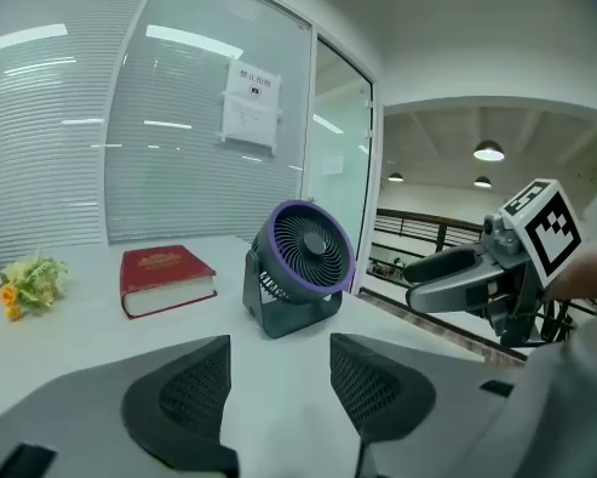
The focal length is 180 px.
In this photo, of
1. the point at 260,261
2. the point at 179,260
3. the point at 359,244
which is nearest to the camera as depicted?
the point at 260,261

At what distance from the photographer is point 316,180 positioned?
2.296 m

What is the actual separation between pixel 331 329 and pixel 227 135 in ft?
3.161

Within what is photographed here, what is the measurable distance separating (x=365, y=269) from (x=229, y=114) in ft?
6.454

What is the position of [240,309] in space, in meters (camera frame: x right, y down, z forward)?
(-0.104, 0.128, 0.305)

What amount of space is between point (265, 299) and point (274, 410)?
224 millimetres

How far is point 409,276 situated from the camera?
8.10 inches

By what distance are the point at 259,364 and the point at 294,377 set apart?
0.152ft

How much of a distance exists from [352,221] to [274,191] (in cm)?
120.8

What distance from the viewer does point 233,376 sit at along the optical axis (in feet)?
0.554

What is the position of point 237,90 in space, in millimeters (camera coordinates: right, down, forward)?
(-303, -793, 796)

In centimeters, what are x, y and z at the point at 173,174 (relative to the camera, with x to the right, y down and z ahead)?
(-56.3, -30.5, 71.0)

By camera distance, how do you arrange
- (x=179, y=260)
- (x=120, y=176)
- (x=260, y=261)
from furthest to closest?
(x=120, y=176) → (x=179, y=260) → (x=260, y=261)

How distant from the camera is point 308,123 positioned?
115.8cm

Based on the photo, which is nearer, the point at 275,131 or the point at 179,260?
the point at 179,260

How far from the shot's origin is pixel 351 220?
2.043 metres

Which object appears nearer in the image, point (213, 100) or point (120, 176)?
point (120, 176)

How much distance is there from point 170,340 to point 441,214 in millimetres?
4538

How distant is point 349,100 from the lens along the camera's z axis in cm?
182.2

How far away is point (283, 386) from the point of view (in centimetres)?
16.6

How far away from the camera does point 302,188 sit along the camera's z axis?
1248 mm

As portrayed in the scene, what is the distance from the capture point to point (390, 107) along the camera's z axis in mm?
1773

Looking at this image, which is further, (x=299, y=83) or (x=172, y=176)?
(x=299, y=83)
